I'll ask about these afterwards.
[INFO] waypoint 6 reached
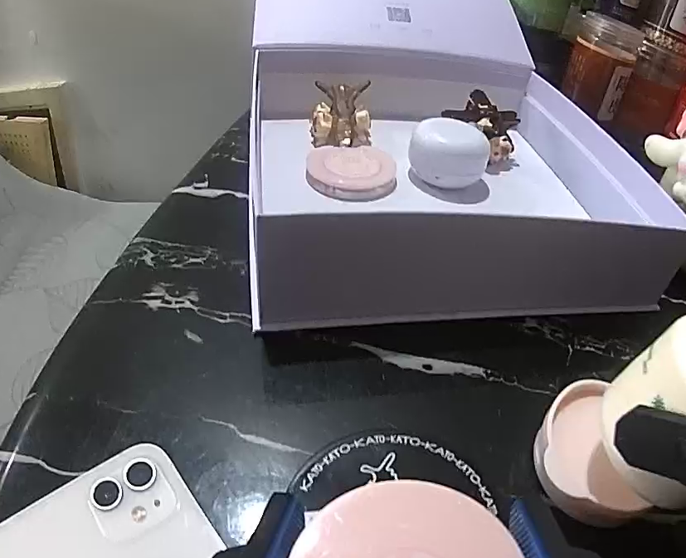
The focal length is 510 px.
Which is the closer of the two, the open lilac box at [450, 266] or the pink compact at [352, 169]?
open lilac box

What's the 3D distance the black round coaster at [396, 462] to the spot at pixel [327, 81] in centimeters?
30.6

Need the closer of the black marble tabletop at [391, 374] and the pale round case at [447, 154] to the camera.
black marble tabletop

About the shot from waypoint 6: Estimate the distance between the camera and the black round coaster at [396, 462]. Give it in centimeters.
14.3

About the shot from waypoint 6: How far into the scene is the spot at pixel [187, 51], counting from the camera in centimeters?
65.8

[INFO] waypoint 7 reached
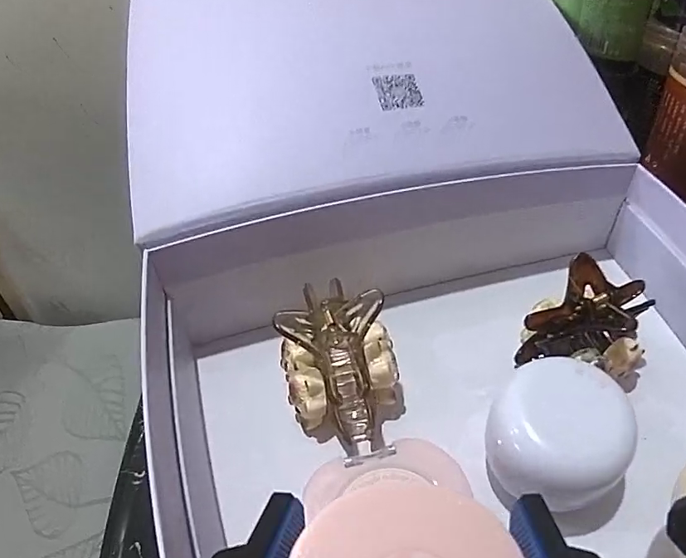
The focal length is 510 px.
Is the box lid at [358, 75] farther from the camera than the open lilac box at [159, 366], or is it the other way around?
box lid

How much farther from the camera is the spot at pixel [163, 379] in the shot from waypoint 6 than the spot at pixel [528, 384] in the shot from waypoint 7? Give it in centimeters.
4.9

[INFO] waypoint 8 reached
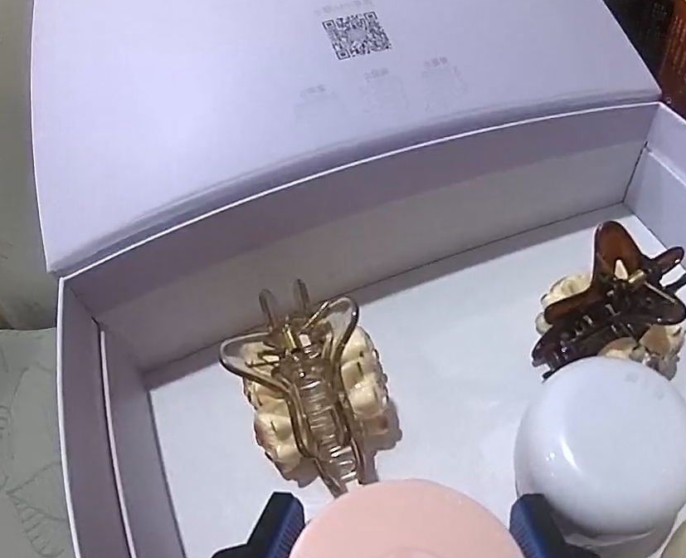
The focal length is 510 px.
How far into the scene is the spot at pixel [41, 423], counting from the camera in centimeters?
49.6

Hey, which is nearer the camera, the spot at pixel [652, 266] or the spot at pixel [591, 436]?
spot at pixel [591, 436]

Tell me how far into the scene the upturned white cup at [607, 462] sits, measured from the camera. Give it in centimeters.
10.0

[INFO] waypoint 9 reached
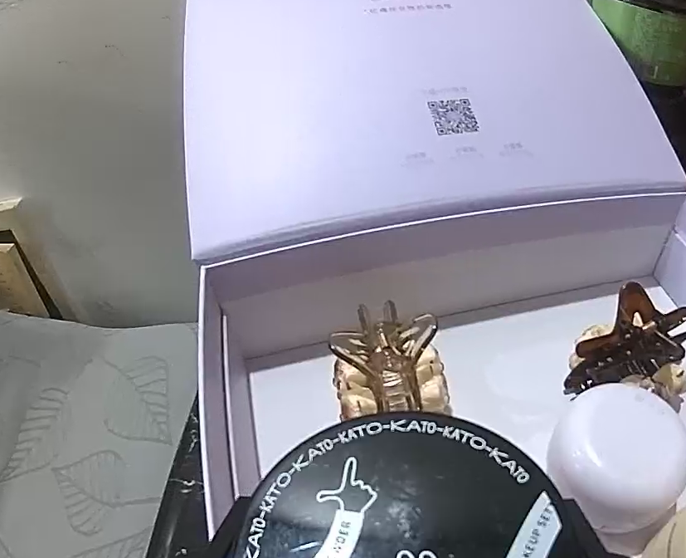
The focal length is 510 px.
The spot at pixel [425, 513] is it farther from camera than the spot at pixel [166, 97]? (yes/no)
no

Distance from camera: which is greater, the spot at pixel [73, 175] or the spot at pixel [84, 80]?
spot at pixel [73, 175]

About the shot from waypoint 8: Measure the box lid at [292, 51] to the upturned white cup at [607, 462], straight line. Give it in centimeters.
15.0

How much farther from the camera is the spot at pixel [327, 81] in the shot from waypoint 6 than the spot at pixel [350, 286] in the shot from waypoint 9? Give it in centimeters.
16.3

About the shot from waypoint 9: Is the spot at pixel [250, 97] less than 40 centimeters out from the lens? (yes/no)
yes

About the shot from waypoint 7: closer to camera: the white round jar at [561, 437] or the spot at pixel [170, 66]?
white round jar at [561, 437]

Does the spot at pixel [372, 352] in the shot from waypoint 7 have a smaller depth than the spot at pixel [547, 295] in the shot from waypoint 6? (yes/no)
yes

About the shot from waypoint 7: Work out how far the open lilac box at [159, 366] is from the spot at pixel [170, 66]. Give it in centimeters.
13.4

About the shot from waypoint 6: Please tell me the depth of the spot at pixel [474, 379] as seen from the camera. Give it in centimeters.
21.0

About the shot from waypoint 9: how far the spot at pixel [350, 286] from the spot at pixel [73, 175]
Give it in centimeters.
50.0

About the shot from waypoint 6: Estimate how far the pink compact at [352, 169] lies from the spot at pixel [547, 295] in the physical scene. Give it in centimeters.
13.8

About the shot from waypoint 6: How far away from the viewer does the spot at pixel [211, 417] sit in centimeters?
18.7

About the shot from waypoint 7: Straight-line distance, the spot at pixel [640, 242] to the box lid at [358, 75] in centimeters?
15.3

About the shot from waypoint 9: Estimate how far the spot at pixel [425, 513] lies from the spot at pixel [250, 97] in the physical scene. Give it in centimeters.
18.6

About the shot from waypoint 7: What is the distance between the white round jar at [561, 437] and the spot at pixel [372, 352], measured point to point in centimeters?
7.0

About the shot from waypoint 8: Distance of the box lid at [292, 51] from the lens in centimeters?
15.4

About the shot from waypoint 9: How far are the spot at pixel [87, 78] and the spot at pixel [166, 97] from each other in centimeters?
10.0

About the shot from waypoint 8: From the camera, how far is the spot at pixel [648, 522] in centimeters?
9.4

